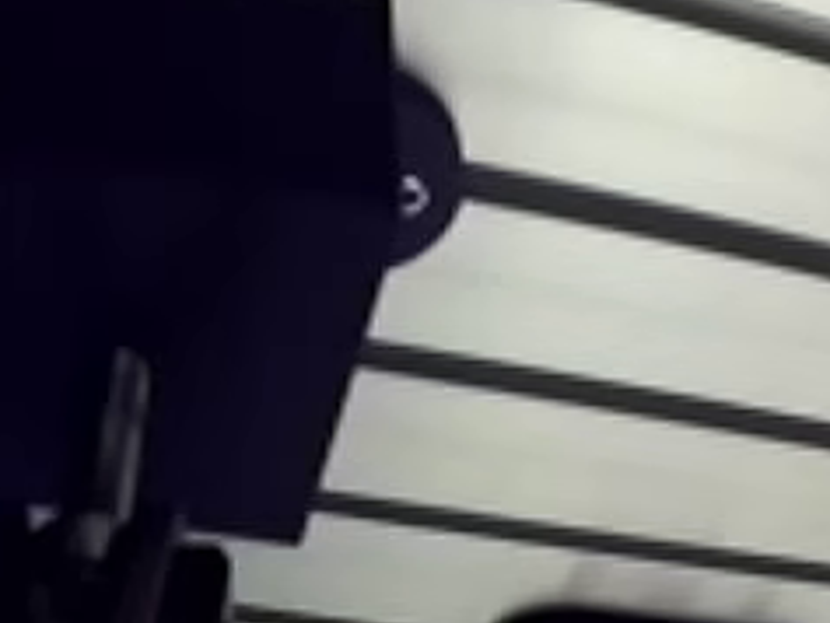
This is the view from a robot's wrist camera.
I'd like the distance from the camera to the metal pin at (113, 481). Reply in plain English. Somewhere near 190 millimeters.
